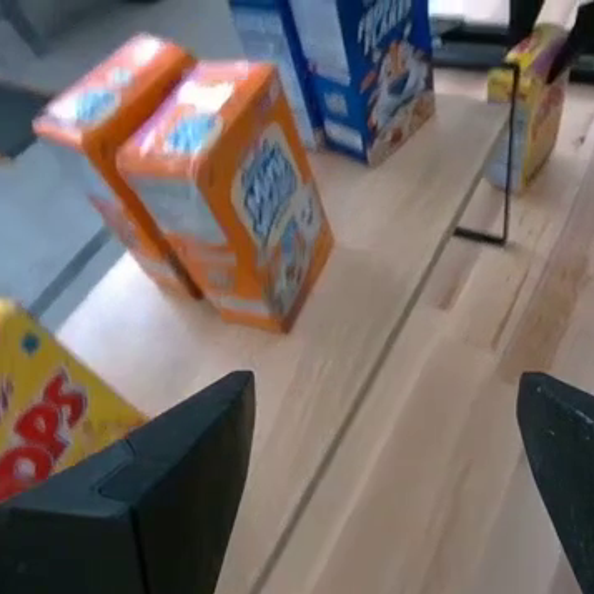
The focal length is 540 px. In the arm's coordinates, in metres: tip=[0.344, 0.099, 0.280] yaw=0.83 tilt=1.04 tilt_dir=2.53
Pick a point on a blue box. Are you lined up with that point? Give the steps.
Blue box: at (265, 25)
Spot straight below the gripper: below the image
Error right in the image ≈ -0.066 m
Error up in the image ≈ 0.269 m
Image right, in the arm's axes = (cos(yaw), sin(yaw)) = (cos(0.83), sin(0.83)) = (0.675, 0.738)
Image up, in the arm's axes = (-sin(yaw), cos(yaw)) = (-0.738, 0.675)
Move = error right × image right + error up × image up = -0.066 × (0.675, 0.738) + 0.269 × (-0.738, 0.675) = (-0.243, 0.133) m
Target = tip + move = (0.344, 0.099) + (-0.243, 0.133) = (0.101, 0.232) m
Length of the move = √((-0.243)² + 0.133²) = 0.277 m
Lined up (within 0.02 m)? 0.277 ≥ 0.02, so no
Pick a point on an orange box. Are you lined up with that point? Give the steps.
Orange box: at (87, 122)
Spot straight below the gripper: below the image
Error right in the image ≈ -0.128 m
Error up in the image ≈ 0.154 m
Image right, in the arm's axes = (cos(yaw), sin(yaw)) = (cos(0.83), sin(0.83)) = (0.675, 0.738)
Image up, in the arm's axes = (-sin(yaw), cos(yaw)) = (-0.738, 0.675)
Move = error right × image right + error up × image up = -0.128 × (0.675, 0.738) + 0.154 × (-0.738, 0.675) = (-0.200, 0.009) m
Target = tip + move = (0.344, 0.099) + (-0.200, 0.009) = (0.144, 0.108) m
Length of the move = √((-0.200)² + 0.009²) = 0.200 m
Lined up (within 0.02 m)? 0.200 ≥ 0.02, so no
